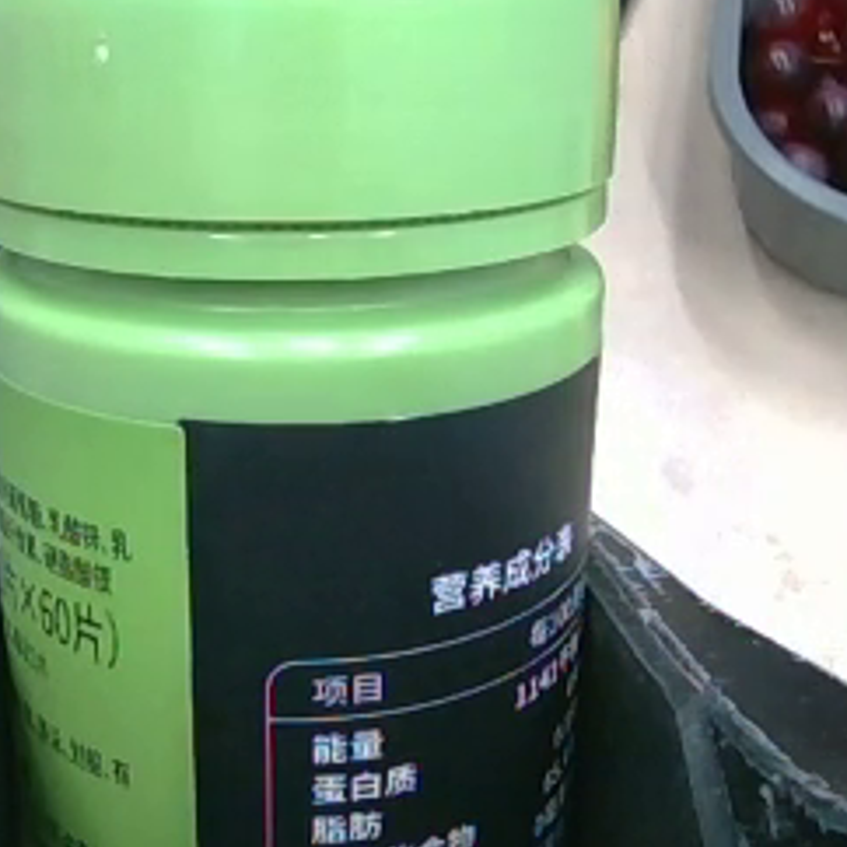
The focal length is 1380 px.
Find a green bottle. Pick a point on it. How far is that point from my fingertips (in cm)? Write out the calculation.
Where the fingertips would meet: pixel (298, 523), depth ≈ 14.9 cm
Green bottle: pixel (295, 197), depth ≈ 8.4 cm
Ahead = object depth − fingertip depth = 8.4 − 14.9 = -6.5 cm
Right of the fingertips ≈ 0.0 cm
Down from the fingertips ≈ -2.8 cm
Total distance = √(ahead² + right² + down²) = √((-6.5)² + 0.0² + (-2.8)²) = 7.1 cm
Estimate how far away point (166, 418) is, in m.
0.09
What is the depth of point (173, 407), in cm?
8.9
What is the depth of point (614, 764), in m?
0.11
